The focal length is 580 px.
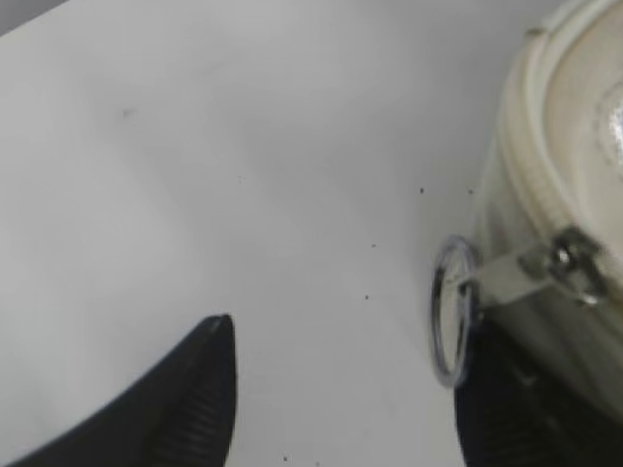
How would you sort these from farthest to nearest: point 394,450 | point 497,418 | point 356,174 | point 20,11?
point 20,11, point 356,174, point 394,450, point 497,418

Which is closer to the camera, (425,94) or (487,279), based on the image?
(487,279)

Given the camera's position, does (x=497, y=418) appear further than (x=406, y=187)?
No

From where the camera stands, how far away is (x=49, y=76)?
12.03 inches

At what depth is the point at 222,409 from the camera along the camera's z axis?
0.360ft

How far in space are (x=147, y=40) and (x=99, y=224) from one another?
109 mm

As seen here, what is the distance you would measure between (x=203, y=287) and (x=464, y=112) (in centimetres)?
14.4

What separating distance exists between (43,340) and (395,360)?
0.462ft

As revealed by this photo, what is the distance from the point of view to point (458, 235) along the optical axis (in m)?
0.243

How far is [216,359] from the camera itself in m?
0.104

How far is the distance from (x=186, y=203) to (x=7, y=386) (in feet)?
0.325

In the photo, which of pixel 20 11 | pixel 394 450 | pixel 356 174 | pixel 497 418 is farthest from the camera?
pixel 20 11

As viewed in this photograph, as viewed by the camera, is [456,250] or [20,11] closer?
[456,250]

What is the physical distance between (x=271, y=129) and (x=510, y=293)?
19.0 centimetres

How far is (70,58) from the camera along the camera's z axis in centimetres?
31.0

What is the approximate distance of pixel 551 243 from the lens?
9.2 cm

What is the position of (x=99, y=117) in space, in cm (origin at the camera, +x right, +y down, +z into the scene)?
(-10.5, -5.7, 29.0)

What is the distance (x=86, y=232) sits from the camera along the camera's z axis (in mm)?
263

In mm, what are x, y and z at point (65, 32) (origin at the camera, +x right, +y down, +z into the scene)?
(-133, -110, 319)

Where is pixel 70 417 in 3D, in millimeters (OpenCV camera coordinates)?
(-90, 69, 229)

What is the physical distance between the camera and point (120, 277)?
25.2 cm

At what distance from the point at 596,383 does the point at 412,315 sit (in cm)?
13.0

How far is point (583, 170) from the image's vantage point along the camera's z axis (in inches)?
3.74
